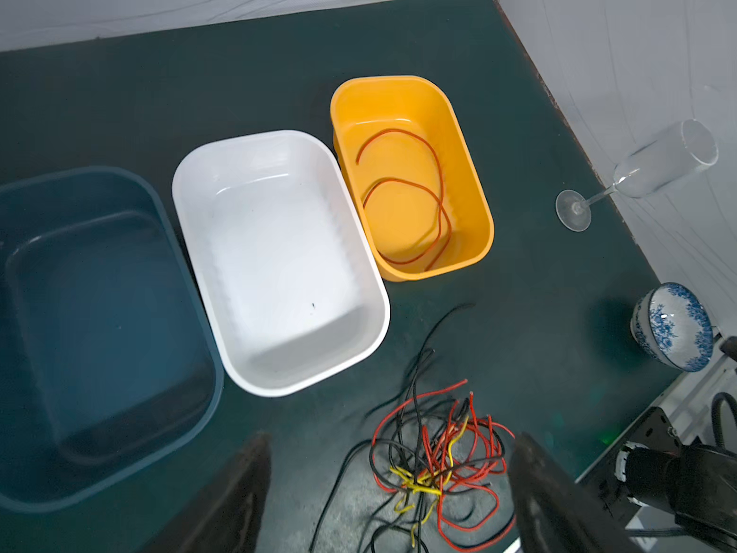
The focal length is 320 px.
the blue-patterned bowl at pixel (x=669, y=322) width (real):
124 millimeters.
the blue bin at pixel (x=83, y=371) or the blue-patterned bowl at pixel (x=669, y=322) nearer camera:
The blue bin.
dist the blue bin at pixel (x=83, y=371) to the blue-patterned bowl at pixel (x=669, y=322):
745 millimeters.
